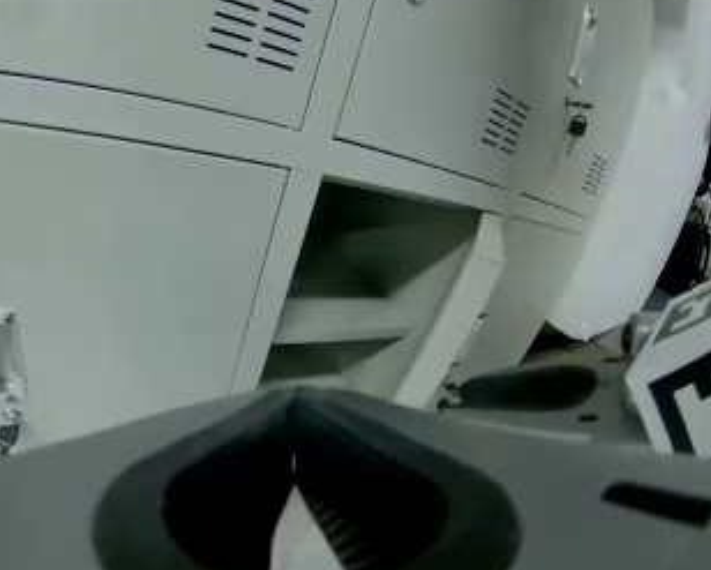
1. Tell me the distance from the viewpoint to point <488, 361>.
63.1 centimeters
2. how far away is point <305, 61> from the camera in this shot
21.8 centimeters
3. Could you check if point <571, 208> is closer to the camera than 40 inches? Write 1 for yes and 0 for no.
1
